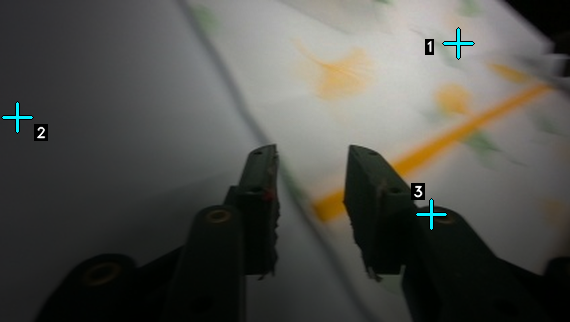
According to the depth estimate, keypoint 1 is 36 cm from the camera.
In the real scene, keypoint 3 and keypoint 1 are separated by 37 cm, point to point.
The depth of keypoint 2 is 14 cm.
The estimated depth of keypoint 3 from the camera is 7 cm.
